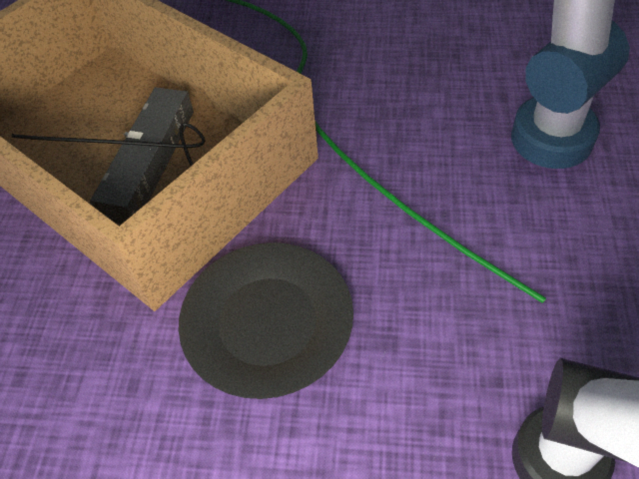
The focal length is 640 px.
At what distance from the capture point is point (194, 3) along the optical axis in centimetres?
95.1

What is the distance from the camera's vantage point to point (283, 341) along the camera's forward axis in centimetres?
61.8

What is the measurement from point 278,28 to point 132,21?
0.204 meters

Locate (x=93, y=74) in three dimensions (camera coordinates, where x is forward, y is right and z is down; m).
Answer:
(0.866, -0.306, -0.223)

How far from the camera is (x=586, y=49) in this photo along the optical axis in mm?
617

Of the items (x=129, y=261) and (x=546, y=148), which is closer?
(x=129, y=261)

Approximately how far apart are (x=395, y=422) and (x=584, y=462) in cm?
16.0

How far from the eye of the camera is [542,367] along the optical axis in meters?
0.591

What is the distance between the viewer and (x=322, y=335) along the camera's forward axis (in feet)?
2.012

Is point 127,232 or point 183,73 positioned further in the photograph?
point 183,73

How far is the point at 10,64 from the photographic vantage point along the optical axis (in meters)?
0.792

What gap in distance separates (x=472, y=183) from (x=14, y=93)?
583 millimetres

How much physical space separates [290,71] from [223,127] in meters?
0.157

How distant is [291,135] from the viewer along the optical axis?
0.684 m

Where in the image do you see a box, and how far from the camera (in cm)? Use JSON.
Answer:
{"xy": [143, 162], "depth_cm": 71.8}

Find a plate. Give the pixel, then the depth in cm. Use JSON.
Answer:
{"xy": [266, 320], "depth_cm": 63.2}

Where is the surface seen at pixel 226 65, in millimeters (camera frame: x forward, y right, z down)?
(725, -106, -197)

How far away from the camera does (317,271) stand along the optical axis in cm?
65.2

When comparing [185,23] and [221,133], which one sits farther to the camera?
[221,133]
